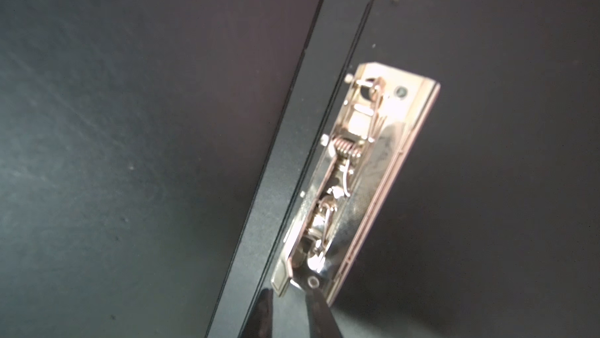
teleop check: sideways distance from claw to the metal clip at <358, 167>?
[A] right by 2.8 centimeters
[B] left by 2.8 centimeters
A
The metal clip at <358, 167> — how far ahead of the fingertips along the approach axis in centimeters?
1.7 centimeters
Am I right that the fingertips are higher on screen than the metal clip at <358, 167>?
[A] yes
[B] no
B
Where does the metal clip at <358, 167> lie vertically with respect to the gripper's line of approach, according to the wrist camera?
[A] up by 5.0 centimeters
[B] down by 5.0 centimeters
A
